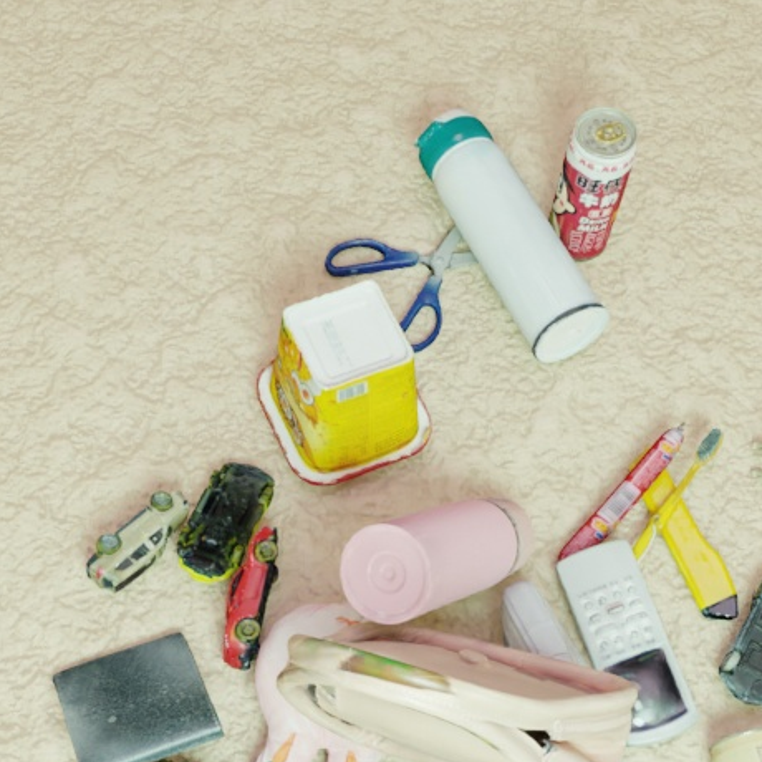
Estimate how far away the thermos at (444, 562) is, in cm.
104.5
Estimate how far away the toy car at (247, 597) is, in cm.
108.5
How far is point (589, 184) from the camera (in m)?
1.185
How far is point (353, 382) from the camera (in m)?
1.065
